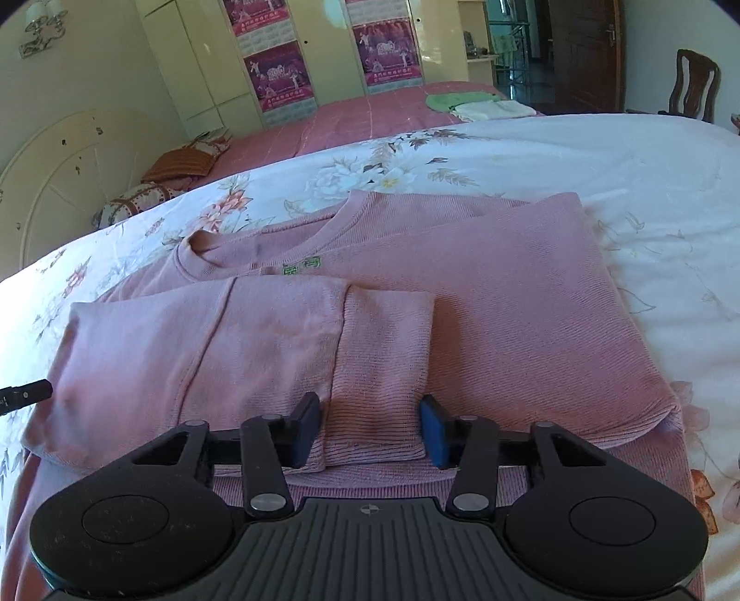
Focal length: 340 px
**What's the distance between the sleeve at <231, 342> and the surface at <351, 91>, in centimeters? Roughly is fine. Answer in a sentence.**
The distance separating the sleeve at <231, 342> and the surface at <351, 91> is roughly 231 centimeters.

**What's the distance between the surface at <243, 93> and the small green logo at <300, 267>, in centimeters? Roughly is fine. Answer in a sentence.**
The distance separating the surface at <243, 93> and the small green logo at <300, 267> is roughly 235 centimeters.

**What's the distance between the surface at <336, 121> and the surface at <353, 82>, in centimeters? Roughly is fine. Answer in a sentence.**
The distance separating the surface at <336, 121> and the surface at <353, 82> is roughly 92 centimeters.

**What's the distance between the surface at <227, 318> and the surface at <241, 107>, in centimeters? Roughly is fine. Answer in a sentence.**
The distance separating the surface at <227, 318> and the surface at <241, 107> is roughly 239 centimeters.

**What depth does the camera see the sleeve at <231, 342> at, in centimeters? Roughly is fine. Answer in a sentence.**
From the viewpoint of this photo, the sleeve at <231, 342> is 19 centimeters away.

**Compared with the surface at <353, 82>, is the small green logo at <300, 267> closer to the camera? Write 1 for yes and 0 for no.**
1

